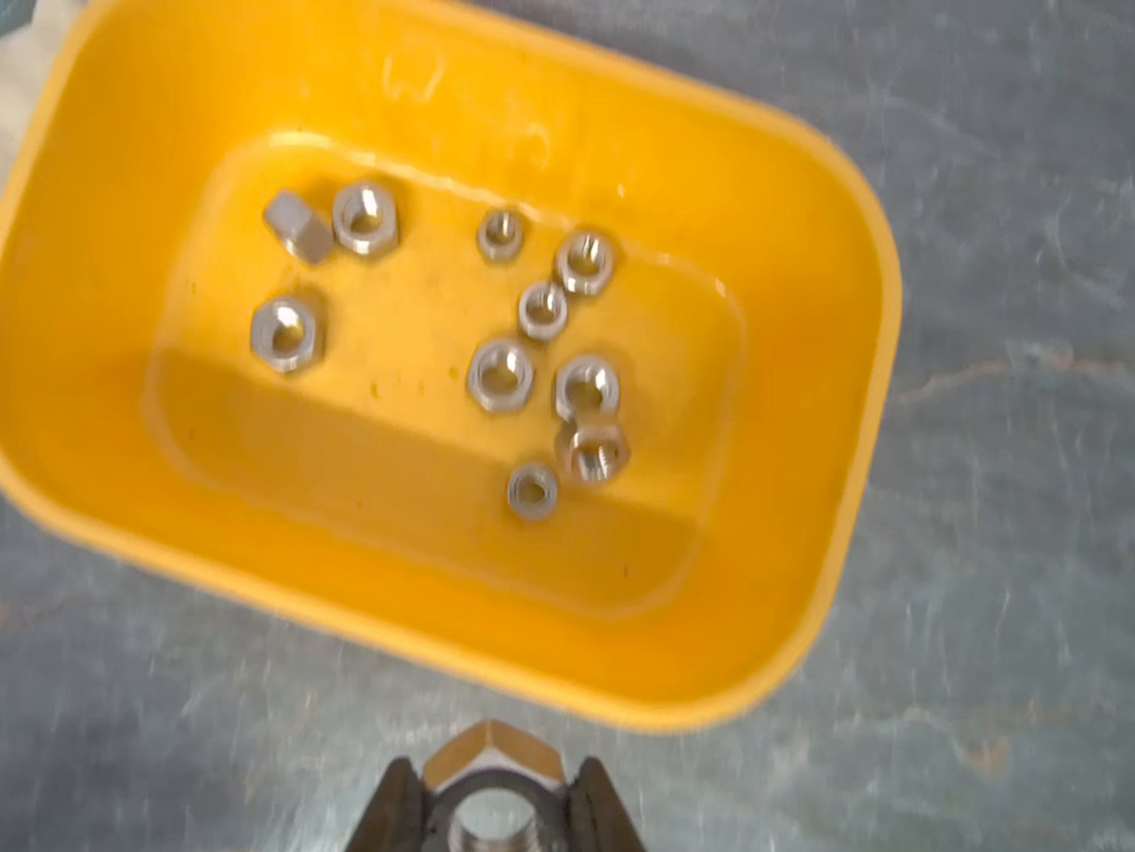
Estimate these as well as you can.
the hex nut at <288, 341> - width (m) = 0.026
